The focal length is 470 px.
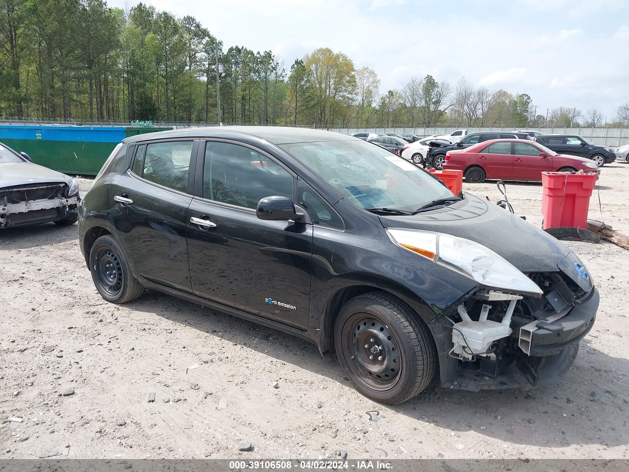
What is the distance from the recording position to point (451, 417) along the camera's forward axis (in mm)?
3033

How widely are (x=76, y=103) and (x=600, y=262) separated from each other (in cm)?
6244

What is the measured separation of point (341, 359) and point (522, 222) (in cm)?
177

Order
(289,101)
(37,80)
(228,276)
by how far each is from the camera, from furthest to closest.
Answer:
(289,101) → (37,80) → (228,276)

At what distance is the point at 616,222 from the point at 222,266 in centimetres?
890

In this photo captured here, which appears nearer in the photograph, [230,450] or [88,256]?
[230,450]

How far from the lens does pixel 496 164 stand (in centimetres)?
1603

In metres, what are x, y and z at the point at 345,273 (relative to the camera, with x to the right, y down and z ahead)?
(0.20, 0.25, 3.08)

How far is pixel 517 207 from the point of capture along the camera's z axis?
36.3ft

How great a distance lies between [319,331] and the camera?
10.9ft

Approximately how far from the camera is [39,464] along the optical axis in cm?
261

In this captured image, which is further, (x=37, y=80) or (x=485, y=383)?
(x=37, y=80)

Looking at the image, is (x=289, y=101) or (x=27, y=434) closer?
(x=27, y=434)

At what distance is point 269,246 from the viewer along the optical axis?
3.43m

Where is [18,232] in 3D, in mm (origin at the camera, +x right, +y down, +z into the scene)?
(-5316, -68, 8469)

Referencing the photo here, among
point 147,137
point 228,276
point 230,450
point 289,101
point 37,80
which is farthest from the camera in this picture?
point 289,101

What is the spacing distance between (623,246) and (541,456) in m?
5.65

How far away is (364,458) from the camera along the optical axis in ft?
8.71

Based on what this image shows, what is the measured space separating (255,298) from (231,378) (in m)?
0.61

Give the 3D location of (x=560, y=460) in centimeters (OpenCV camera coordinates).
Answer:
(137, 125, 262)

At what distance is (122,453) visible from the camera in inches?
106

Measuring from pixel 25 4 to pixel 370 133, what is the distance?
126ft

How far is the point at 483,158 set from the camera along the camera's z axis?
16172mm
